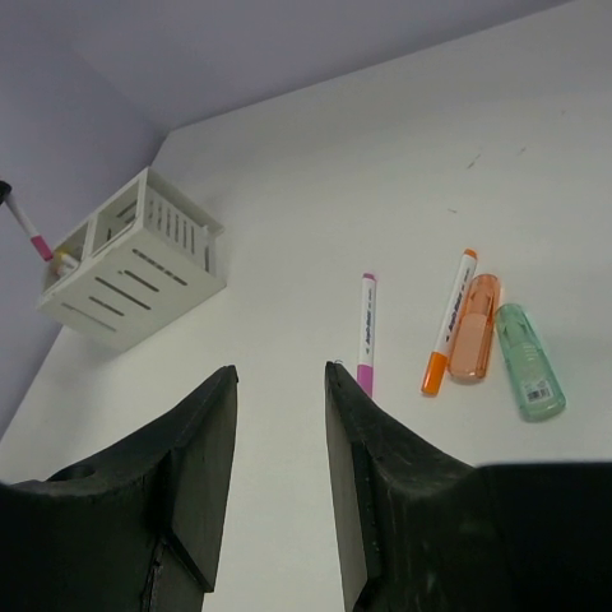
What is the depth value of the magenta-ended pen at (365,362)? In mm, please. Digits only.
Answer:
418
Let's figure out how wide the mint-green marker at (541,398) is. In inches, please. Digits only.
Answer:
0.9
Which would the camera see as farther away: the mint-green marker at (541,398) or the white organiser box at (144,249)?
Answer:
white organiser box
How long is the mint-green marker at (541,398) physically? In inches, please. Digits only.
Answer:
3.3
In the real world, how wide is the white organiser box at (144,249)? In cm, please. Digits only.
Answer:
21.7
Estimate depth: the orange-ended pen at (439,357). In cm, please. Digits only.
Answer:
37.3
